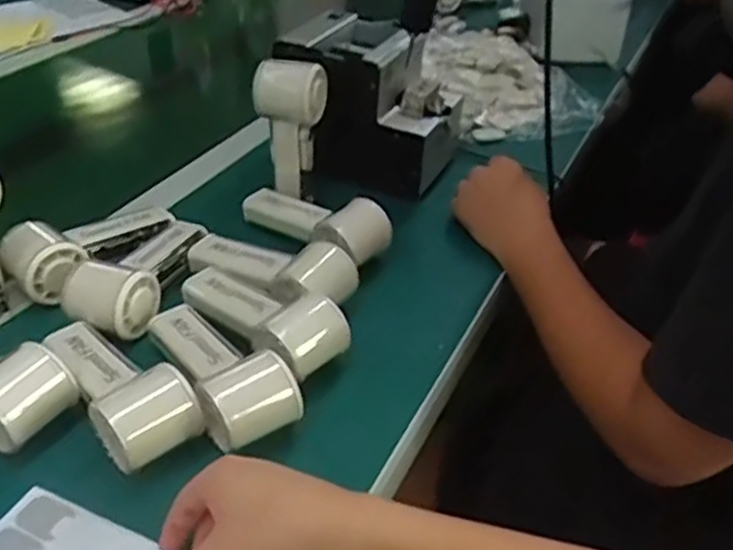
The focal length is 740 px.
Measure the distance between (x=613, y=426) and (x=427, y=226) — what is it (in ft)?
0.951

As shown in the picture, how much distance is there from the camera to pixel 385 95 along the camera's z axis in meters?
0.787

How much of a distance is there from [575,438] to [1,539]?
21.05 inches

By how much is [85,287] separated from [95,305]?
0.052 feet

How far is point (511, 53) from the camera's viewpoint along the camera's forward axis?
107.6cm

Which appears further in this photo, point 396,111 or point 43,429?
point 396,111

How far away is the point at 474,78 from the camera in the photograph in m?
1.028

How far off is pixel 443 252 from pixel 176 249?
0.258 metres

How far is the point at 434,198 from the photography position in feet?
2.652

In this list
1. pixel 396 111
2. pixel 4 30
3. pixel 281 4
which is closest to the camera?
pixel 396 111

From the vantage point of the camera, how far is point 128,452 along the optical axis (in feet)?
1.553

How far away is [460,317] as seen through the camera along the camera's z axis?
0.652 m

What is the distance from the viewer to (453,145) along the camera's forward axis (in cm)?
87.0

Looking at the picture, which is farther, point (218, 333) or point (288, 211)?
point (288, 211)

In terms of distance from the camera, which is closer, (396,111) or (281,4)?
(396,111)

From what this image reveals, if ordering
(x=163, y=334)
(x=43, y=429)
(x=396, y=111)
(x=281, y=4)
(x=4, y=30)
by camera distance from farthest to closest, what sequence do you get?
1. (x=281, y=4)
2. (x=4, y=30)
3. (x=396, y=111)
4. (x=163, y=334)
5. (x=43, y=429)

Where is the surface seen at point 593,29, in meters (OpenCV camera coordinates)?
(0.336, -0.363, 1.094)

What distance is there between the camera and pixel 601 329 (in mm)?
611

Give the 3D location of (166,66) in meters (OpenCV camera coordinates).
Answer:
(-0.411, -0.428, 1.519)

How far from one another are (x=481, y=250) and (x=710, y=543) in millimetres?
376

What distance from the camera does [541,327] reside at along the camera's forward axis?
654 mm

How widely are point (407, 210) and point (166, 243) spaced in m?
0.271

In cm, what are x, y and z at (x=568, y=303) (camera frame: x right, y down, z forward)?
(17.4, 2.4, 63.6)
